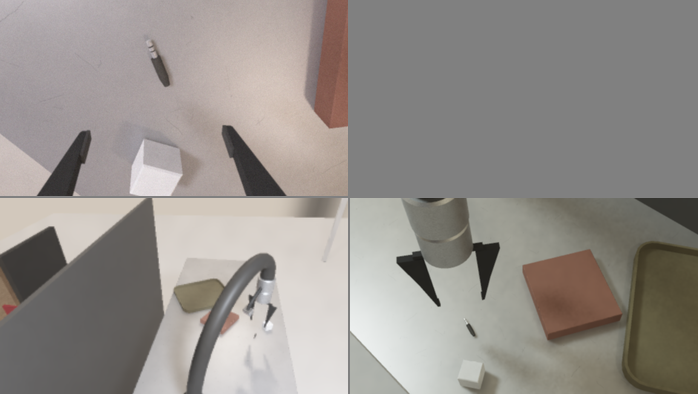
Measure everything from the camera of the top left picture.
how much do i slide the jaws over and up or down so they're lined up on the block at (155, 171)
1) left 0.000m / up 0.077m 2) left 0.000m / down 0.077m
2
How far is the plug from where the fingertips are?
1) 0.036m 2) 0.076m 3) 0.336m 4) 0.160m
2
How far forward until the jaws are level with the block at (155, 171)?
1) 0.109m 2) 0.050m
2
